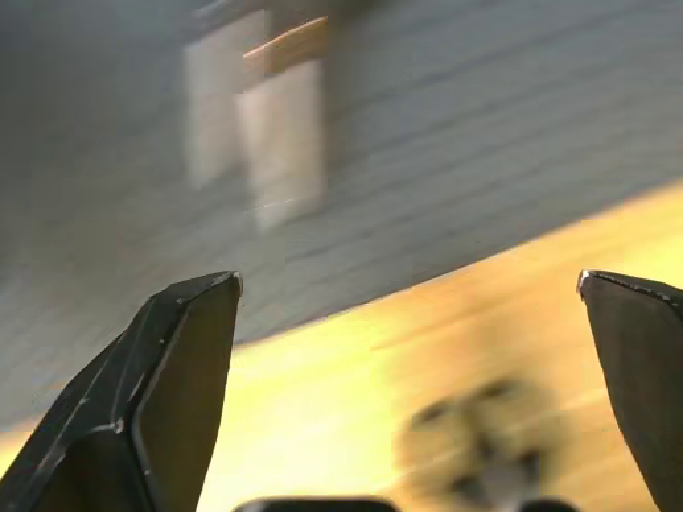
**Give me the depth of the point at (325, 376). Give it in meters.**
0.280 m.

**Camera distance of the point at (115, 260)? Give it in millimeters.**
222 mm.

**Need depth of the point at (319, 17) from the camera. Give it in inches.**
6.7 in.

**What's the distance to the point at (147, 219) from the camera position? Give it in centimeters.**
21.1 cm.

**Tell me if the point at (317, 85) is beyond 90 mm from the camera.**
Yes.

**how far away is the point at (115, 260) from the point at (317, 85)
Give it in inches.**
4.4 in.

